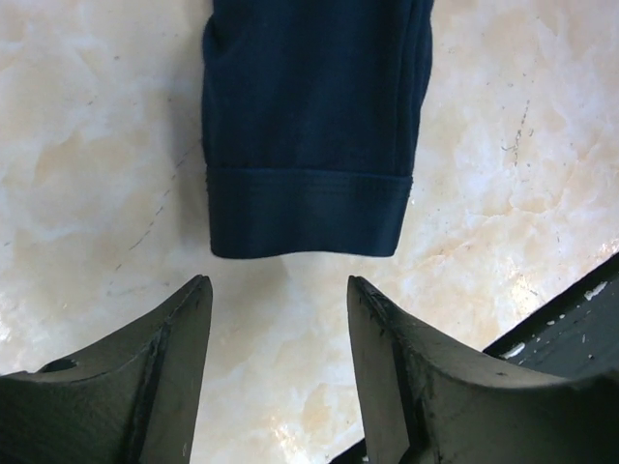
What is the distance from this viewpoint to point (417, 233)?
0.201 metres

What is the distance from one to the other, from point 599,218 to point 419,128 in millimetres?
142

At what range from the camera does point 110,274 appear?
151mm

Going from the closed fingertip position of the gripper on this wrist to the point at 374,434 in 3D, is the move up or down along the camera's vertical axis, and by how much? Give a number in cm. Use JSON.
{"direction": "down", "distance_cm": 3.2}

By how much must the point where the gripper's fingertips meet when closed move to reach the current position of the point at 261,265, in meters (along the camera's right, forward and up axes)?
(-0.009, 0.025, 0.005)

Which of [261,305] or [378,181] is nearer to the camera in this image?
[378,181]

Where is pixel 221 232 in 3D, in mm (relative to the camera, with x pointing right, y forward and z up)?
(-31, 142, 0)

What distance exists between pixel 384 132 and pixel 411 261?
0.237ft

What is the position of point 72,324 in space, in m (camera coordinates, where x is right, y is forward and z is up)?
(-0.089, 0.149, -0.034)

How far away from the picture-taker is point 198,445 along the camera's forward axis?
17.6cm

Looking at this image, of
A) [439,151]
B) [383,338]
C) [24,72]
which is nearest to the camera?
[383,338]

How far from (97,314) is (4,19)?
105 millimetres

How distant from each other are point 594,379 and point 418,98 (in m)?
0.151

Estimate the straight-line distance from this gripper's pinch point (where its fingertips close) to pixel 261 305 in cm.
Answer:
3.2

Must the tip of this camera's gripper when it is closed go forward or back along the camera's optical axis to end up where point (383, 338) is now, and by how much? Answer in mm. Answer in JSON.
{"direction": "back", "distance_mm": 50}

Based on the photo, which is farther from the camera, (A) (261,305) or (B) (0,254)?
(A) (261,305)

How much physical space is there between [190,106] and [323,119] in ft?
0.165

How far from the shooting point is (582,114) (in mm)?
228

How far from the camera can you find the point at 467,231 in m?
0.212

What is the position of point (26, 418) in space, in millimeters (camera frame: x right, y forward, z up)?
(-32, 45, -21)

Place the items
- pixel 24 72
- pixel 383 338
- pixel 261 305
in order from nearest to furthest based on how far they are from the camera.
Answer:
pixel 383 338, pixel 24 72, pixel 261 305

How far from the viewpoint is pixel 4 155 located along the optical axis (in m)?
0.132

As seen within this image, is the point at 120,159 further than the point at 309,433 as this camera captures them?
No

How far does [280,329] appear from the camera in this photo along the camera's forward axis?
0.597 feet

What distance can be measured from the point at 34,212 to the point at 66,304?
35 mm

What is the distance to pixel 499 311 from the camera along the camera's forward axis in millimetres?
229

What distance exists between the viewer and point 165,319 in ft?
0.315
